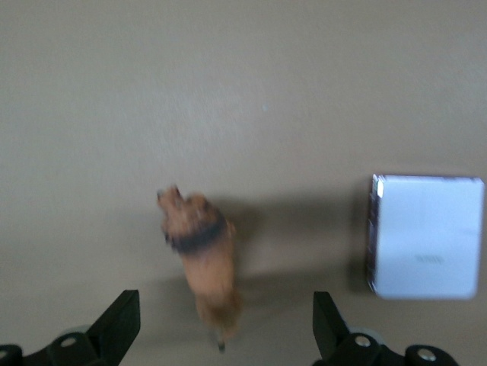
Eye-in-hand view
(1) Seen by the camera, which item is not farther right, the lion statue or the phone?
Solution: the lion statue
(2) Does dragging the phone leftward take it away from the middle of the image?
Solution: no
